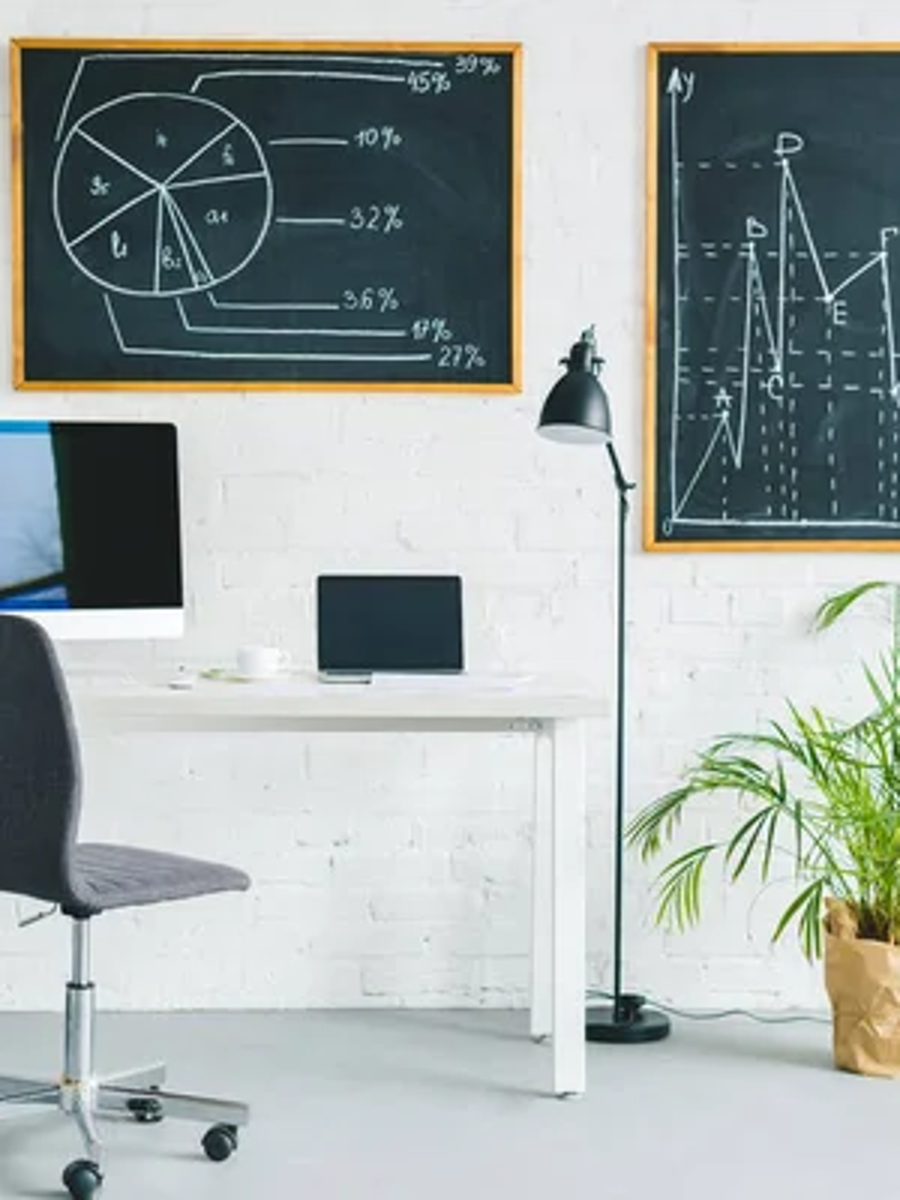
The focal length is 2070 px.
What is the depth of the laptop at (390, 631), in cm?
388.5
